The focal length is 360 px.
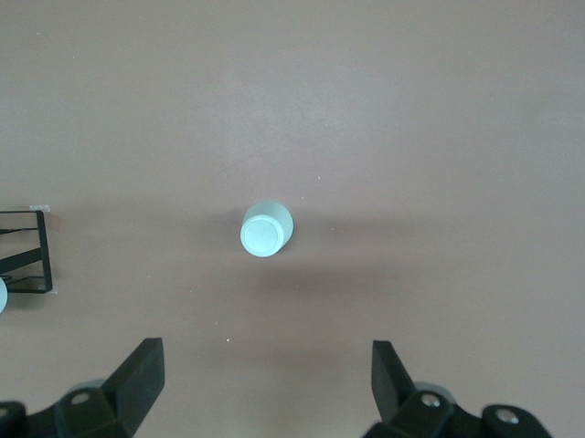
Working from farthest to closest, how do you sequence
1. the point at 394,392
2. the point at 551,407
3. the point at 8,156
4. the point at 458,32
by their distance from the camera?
1. the point at 551,407
2. the point at 8,156
3. the point at 458,32
4. the point at 394,392

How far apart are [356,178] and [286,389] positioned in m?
0.364

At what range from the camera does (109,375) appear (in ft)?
1.933

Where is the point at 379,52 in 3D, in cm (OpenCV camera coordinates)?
(11.9, -23.5, 49.1)

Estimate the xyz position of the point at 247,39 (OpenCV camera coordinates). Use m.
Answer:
(-0.067, -0.254, 0.493)

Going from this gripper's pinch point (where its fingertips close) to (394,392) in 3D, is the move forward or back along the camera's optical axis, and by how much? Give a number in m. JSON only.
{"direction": "back", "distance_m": 0.049}

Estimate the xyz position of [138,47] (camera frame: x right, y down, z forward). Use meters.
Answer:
(-0.222, -0.246, 0.498)

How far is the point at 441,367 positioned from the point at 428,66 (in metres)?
0.466

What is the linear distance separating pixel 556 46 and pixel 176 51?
528 millimetres

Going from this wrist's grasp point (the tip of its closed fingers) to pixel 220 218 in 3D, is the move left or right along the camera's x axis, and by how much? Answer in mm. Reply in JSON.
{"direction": "left", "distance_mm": 102}

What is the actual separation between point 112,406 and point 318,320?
0.472m

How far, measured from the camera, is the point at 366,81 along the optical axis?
1.635 ft

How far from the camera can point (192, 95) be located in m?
0.508

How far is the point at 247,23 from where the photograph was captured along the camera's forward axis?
48.9 cm

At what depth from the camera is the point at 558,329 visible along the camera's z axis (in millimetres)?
554

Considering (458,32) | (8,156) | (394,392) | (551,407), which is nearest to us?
(394,392)

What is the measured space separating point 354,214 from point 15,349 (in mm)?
600

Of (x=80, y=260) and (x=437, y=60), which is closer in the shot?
(x=437, y=60)

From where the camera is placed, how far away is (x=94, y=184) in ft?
1.753

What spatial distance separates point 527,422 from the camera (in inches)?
3.68

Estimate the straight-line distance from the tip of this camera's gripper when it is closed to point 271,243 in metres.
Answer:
0.296

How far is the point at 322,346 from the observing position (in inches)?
22.46

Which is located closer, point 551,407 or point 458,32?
point 458,32

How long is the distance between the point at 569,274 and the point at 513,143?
22.3 centimetres

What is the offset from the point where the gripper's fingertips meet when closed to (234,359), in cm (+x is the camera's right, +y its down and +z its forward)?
(-8.8, 16.8, 41.5)

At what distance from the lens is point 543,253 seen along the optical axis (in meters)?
0.534

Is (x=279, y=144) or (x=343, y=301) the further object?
(x=343, y=301)
